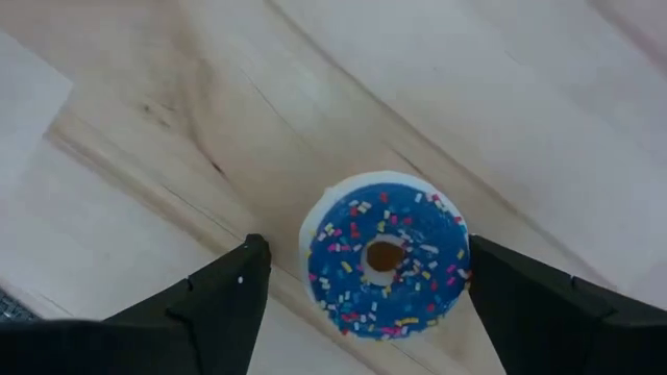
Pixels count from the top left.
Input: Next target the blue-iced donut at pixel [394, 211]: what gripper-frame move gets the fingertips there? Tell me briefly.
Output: Estimate: 0.5cm to the right, 1.9cm up and 1.5cm back.
